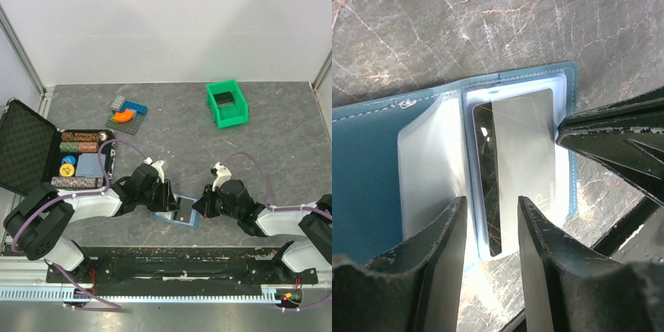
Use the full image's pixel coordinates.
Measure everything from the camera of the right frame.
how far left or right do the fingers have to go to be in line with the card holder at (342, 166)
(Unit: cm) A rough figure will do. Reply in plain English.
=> The left-right offset of the card holder at (342, 166) with respect to the end effector is 6 cm to the left.
